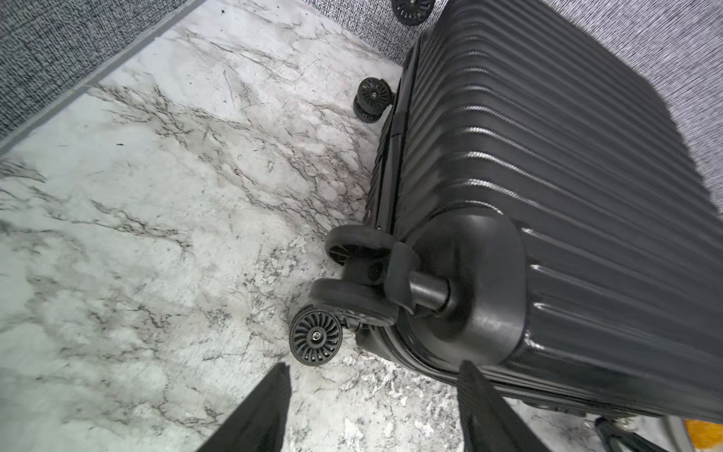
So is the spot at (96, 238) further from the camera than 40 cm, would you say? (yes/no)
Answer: no
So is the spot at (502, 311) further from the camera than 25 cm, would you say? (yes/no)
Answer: no
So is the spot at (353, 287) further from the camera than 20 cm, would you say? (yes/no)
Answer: no
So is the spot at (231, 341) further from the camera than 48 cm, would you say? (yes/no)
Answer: no
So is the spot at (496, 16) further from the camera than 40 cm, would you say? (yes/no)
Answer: no
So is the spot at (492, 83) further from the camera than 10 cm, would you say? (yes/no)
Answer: yes
